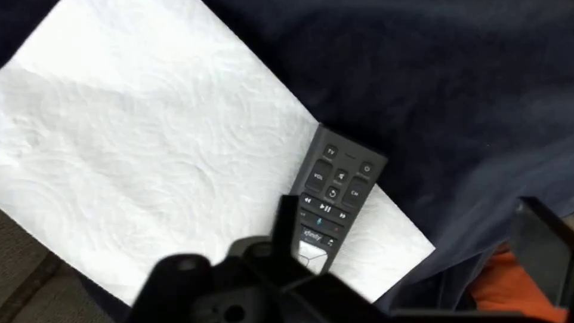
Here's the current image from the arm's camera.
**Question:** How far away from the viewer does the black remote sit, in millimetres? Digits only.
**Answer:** 291

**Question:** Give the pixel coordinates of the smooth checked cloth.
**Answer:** not visible

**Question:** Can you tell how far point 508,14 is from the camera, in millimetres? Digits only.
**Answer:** 293

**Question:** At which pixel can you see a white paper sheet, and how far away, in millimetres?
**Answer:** 176,131, 288 mm

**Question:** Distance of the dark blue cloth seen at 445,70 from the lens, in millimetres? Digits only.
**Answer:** 302

